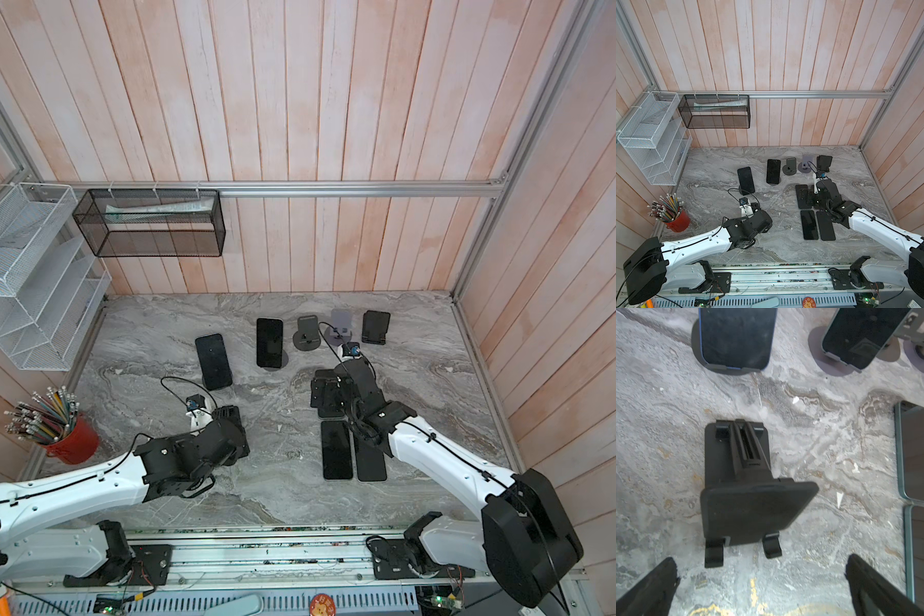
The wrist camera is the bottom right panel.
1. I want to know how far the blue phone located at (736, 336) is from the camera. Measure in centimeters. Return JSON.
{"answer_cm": 16.3}
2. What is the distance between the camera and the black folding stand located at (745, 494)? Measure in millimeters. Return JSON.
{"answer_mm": 85}
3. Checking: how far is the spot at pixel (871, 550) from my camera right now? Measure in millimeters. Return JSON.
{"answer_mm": 213}
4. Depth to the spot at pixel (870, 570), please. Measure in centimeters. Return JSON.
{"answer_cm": 7.9}
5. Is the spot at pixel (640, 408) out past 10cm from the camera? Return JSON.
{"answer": true}
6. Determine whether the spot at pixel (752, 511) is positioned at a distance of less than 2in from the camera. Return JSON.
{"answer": false}
